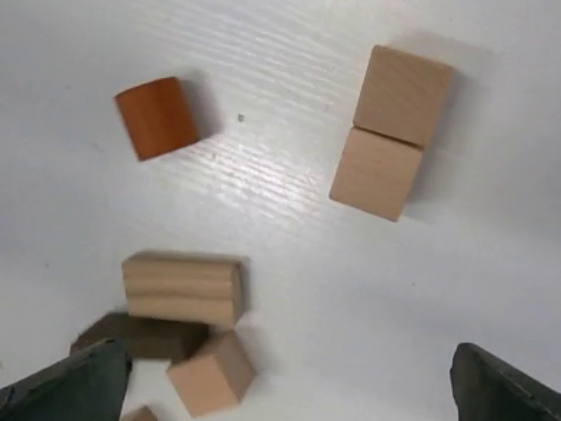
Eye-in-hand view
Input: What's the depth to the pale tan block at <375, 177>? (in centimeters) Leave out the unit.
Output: 22.0
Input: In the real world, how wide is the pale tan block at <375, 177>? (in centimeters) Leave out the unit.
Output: 2.9
